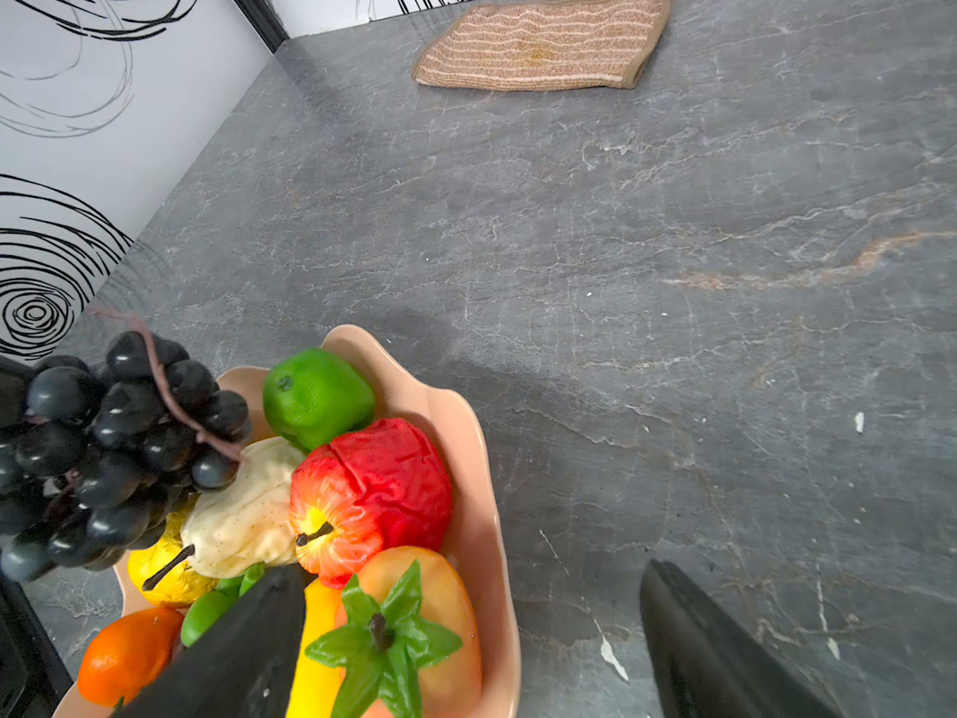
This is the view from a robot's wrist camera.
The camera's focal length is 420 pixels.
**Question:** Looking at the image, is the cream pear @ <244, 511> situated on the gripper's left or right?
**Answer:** Left.

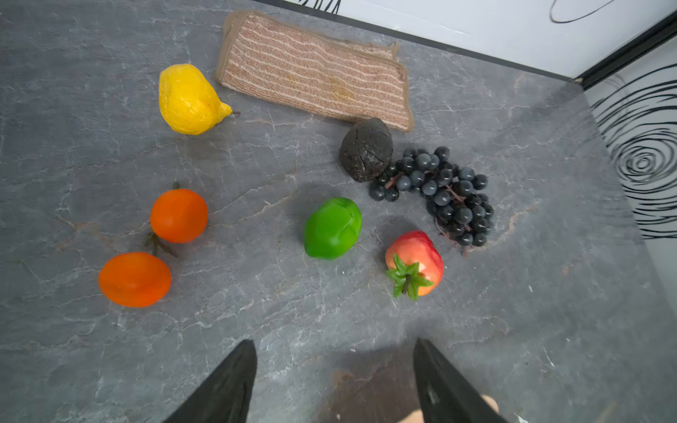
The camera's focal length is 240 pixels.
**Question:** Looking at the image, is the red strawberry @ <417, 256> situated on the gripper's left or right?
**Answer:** Right.

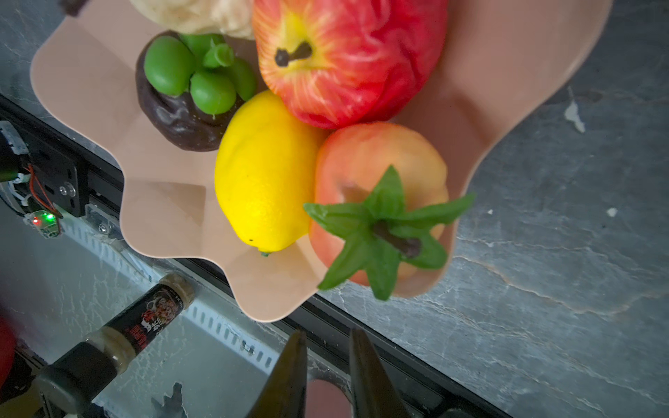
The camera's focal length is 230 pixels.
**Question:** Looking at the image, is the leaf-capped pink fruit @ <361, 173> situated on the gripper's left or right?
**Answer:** Right.

